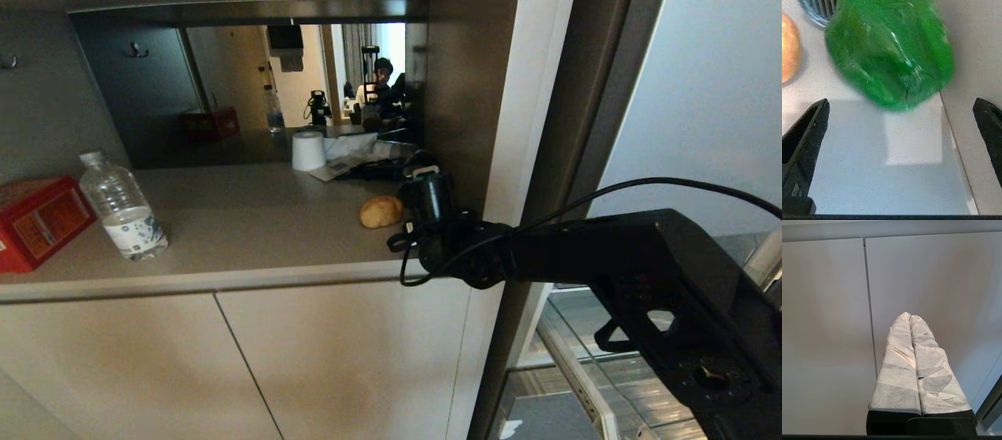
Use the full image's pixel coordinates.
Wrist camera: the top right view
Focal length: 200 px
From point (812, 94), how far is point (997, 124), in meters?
0.134 m
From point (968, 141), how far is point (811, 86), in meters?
0.134 m
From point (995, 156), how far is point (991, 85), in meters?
0.048 m
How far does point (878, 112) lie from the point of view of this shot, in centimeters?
16.9 cm
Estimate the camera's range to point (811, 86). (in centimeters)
16.2 cm
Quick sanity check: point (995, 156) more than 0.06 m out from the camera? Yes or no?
yes
